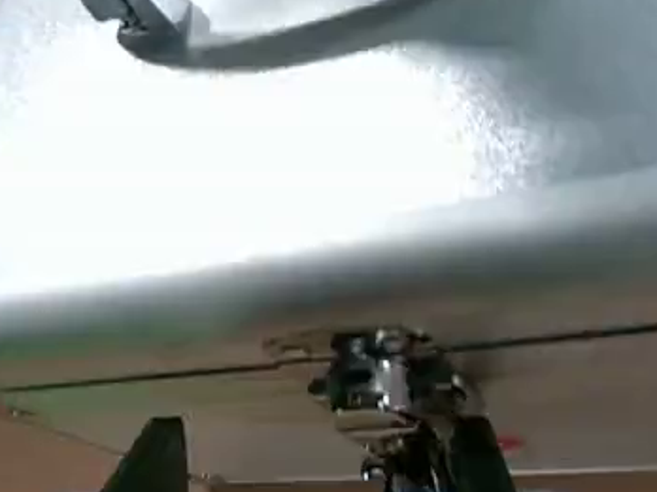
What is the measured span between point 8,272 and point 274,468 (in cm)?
11.9

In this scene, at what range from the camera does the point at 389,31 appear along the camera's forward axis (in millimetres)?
141

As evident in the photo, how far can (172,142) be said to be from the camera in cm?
15.4

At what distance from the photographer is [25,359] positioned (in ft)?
0.526

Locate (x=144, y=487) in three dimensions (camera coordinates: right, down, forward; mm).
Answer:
(-30, 40, 126)

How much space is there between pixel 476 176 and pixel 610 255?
0.025 meters

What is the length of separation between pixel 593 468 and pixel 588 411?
0.063 m

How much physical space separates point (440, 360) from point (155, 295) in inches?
2.20

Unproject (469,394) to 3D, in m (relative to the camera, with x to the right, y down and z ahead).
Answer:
(0.029, 0.030, 0.150)

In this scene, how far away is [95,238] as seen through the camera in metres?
0.153

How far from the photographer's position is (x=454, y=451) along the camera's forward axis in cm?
13.9

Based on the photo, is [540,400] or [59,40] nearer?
[540,400]

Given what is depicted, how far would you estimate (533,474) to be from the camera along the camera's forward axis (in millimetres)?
235

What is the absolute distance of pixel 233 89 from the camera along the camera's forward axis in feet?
0.502

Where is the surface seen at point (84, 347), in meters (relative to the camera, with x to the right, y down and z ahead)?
(-0.050, 0.020, 0.153)

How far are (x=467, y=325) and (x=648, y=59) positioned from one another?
0.177ft

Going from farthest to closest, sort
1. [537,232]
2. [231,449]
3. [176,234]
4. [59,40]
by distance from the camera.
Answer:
[231,449] → [59,40] → [176,234] → [537,232]

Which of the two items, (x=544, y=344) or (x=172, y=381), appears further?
(x=172, y=381)

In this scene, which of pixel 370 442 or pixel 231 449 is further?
pixel 231 449

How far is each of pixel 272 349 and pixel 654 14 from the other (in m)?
0.092

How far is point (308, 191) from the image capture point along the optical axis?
0.439ft

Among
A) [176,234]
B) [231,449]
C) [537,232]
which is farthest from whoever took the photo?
[231,449]

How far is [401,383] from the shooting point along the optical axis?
138mm
